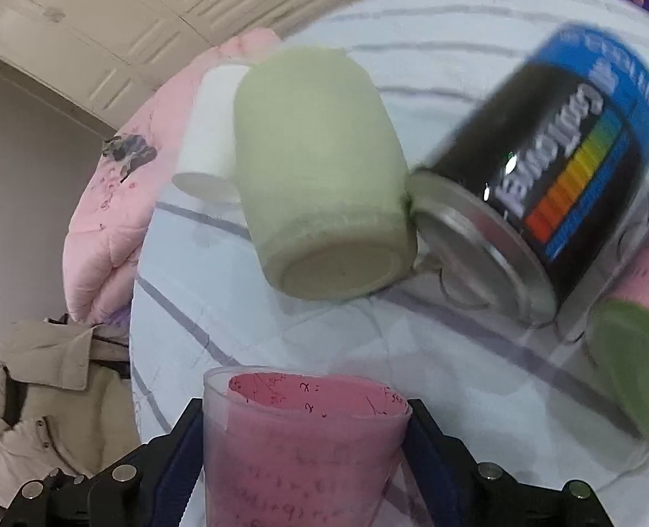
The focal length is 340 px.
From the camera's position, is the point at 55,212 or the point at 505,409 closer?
the point at 505,409

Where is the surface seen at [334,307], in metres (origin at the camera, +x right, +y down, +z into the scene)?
(0.004, 0.020, 0.152)

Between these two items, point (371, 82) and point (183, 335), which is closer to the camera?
point (371, 82)

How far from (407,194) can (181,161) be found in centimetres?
15.1

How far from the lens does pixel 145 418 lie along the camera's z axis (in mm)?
188

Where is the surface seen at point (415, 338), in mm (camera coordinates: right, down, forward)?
(36, 28, 127)

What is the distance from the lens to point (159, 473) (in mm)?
65

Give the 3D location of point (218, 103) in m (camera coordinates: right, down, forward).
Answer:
(-0.064, -0.104, 0.193)

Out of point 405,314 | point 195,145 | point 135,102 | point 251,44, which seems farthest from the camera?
point 135,102

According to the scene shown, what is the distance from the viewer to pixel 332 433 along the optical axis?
7.4 cm

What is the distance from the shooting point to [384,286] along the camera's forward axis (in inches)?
5.66

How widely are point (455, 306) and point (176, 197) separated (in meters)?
0.256

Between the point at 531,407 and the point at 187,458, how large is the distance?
11.3 cm

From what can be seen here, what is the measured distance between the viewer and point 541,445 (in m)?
0.085

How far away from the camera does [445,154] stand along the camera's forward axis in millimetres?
87

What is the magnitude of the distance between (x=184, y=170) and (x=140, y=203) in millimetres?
666

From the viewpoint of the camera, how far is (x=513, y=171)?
7.2 cm

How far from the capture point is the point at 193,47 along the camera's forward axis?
58.63 inches

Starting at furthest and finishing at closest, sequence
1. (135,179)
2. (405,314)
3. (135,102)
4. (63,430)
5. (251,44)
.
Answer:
(135,102) → (251,44) → (135,179) → (63,430) → (405,314)

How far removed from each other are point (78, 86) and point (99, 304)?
1495mm

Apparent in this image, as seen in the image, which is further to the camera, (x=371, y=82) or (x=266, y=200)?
(x=371, y=82)

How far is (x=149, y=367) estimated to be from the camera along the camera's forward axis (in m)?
0.206

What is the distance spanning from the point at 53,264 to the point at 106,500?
9.741 feet
